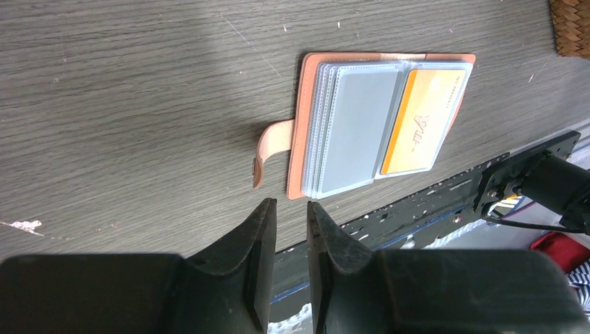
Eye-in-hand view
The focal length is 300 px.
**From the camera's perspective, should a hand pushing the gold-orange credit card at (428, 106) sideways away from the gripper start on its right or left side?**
left

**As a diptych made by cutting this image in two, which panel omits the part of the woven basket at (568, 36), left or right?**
left

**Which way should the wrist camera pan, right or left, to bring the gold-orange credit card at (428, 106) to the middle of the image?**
right

